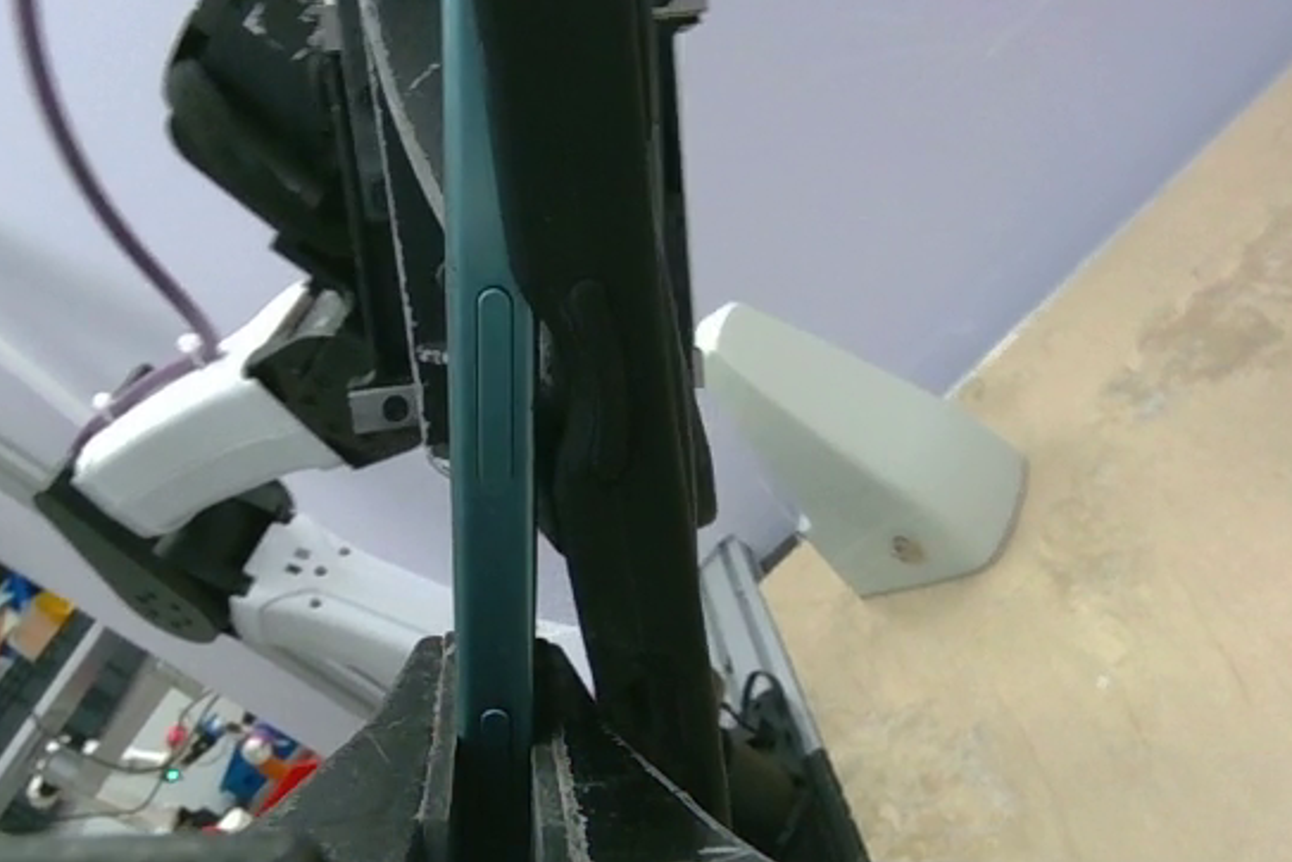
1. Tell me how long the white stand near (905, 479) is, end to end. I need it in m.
0.178
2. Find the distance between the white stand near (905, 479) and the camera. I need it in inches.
22.4
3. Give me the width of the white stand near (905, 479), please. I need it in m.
0.106
